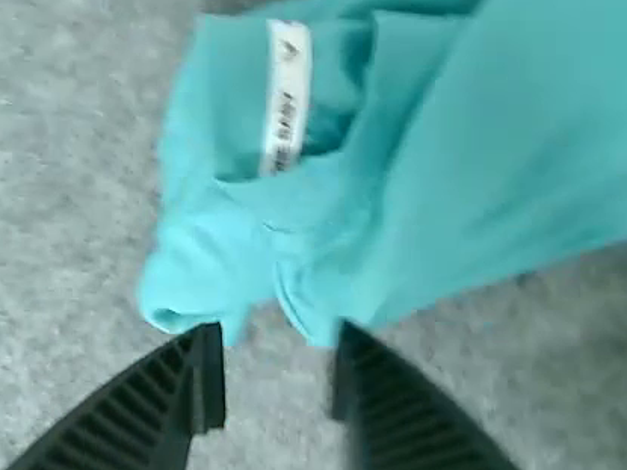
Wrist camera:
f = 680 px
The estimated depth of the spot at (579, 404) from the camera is 235 mm.
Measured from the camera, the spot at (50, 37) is 231 mm away.
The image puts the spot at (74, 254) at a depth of 241 mm.
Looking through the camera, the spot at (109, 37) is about 229 mm away.
